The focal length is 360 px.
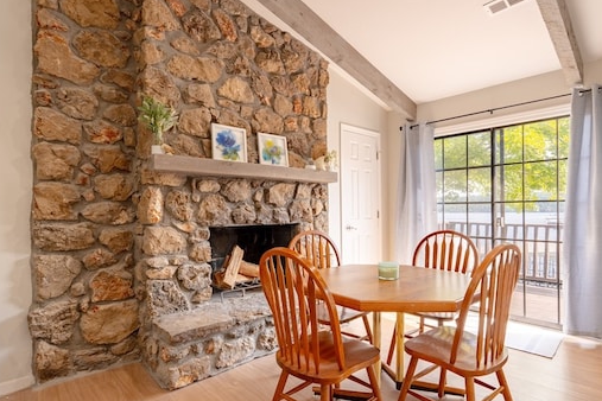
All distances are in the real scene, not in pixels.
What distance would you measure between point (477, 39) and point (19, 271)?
370cm

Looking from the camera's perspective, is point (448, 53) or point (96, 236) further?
point (448, 53)

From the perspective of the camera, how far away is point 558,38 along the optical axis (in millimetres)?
2404

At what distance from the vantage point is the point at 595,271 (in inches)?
104

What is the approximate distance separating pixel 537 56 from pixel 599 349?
242cm

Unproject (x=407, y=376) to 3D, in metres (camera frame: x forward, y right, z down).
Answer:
(1.73, 0.53, 0.87)

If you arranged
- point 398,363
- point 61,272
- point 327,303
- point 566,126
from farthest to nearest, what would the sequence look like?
1. point 566,126
2. point 61,272
3. point 398,363
4. point 327,303

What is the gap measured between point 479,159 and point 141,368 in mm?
3562

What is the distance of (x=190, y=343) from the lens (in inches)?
92.8

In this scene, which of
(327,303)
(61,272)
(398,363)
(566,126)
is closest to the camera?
(327,303)

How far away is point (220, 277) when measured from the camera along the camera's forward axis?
3.07m

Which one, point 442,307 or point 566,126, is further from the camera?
point 566,126

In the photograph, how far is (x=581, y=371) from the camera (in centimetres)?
225

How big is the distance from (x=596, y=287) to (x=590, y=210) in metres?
0.61

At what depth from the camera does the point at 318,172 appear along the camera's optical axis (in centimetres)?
334

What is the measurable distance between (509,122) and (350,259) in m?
2.13

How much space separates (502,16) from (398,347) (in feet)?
8.12

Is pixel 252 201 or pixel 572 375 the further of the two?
pixel 252 201

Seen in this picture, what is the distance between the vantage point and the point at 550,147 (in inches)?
125

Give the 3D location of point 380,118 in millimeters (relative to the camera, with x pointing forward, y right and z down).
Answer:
(4387, 991, -1013)

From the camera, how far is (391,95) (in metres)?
3.77

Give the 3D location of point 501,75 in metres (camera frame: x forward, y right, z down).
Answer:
(3.26, 1.89, -1.18)

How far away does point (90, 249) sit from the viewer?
2.62 m
